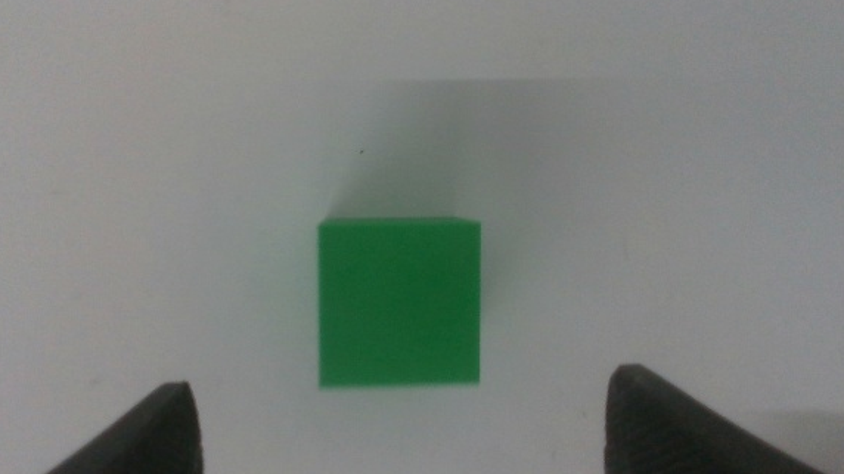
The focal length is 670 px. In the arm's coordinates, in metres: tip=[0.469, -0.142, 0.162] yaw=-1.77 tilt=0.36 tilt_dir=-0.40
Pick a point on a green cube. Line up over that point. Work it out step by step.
Green cube: at (399, 303)
Spot straight below the gripper: (386, 351)
Offset right in the image ≈ 0.004 m
Offset up in the image ≈ 0.014 m
Image right, in the arm's axes = (cos(yaw), sin(yaw)) = (cos(-1.77), sin(-1.77)) = (-0.198, -0.980)
Image up, in the arm's axes = (-sin(yaw), cos(yaw)) = (0.980, -0.198)
Move = offset right × image right + offset up × image up = 0.004 × (-0.198, -0.980) + 0.014 × (0.980, -0.198) = (0.013, -0.007) m
Goal = tip + move = (0.469, -0.142) + (0.013, -0.007) = (0.482, -0.149) m
Length of the move = √(0.013² + (-0.007)²) = 0.015 m
Lined up already (within 0.02 m)? 0.015 < 0.02, so yes
